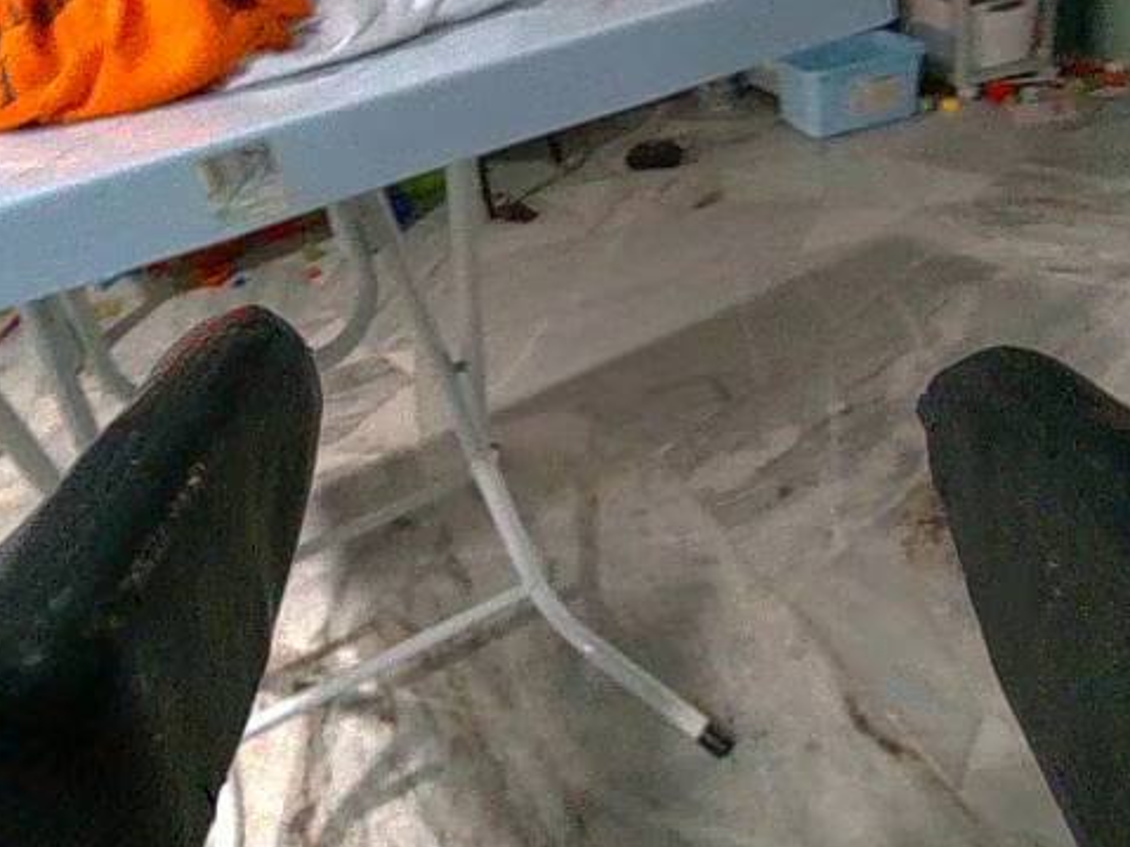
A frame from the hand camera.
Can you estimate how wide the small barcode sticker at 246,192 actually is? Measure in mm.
31
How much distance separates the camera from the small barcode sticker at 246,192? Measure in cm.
41.4
